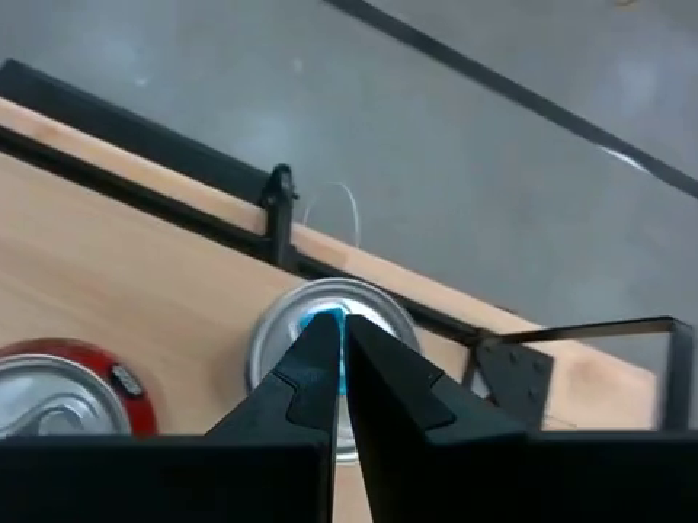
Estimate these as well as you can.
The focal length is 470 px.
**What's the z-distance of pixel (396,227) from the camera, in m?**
1.28

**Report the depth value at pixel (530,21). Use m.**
1.66

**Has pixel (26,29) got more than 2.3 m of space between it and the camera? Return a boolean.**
false

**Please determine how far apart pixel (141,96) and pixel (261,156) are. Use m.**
0.33

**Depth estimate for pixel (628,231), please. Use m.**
1.55

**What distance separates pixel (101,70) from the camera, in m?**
1.12

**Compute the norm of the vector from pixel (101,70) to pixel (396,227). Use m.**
0.85

